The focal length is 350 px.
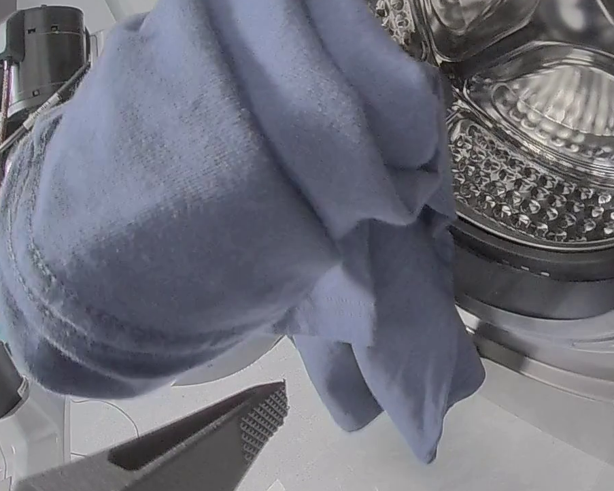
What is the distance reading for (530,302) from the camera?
8.69 inches

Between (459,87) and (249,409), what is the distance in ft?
1.678

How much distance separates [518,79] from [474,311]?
321mm

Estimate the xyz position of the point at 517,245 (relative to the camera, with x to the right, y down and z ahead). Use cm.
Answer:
(17.8, 0.3, 26.7)

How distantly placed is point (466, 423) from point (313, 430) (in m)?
0.295

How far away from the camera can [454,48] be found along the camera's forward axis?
1.386 feet

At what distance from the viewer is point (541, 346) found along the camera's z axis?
21.5 cm

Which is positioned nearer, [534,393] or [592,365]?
[592,365]

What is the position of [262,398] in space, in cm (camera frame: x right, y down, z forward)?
(-1.4, 4.2, 9.8)

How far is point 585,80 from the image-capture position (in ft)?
0.938

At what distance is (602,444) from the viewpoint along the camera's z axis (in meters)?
0.255

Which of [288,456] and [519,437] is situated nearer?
[519,437]

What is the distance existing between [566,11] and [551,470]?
575mm

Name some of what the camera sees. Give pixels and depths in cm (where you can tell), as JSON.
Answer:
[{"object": "garment", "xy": [214, 189]}, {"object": "drum", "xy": [550, 107], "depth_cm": 34.6}]

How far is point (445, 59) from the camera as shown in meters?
0.442

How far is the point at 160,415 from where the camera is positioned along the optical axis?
961 millimetres

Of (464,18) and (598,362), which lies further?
(464,18)

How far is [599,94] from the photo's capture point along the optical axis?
0.920 ft
